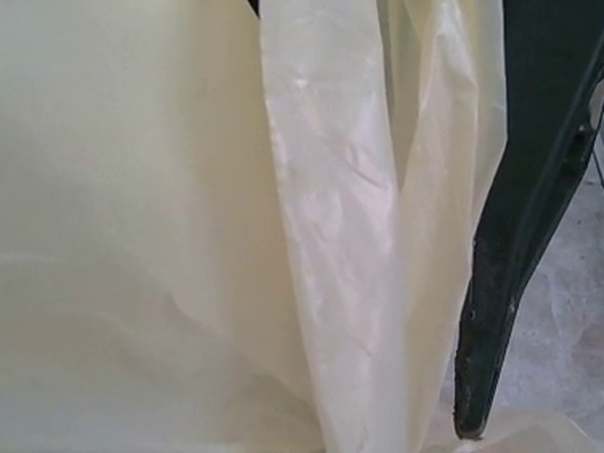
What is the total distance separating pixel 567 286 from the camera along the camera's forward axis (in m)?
0.435

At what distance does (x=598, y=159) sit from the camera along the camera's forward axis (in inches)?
20.31

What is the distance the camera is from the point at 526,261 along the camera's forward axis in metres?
0.097

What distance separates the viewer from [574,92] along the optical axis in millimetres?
93

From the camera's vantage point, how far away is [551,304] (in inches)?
16.78

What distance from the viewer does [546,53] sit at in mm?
95

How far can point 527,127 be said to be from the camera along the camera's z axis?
3.75 inches

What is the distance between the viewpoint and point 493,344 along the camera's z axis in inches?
3.98

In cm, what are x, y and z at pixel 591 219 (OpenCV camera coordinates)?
(22.8, -0.6, 47.5)

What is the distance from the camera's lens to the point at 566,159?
0.318 ft

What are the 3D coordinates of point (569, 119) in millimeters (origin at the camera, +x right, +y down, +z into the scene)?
(41, -16, 93)

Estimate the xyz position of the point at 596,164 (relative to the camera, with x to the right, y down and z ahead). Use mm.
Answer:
(250, -53, 514)

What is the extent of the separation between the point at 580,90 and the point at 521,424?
0.313 metres
